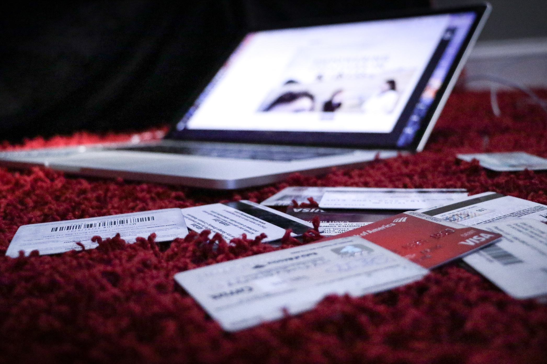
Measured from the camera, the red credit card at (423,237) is 24.1cm away.
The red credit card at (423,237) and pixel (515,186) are 8.5cm apart.
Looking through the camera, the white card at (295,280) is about 21.9cm away.
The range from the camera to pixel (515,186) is 29.9cm.
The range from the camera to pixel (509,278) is 21.8cm.
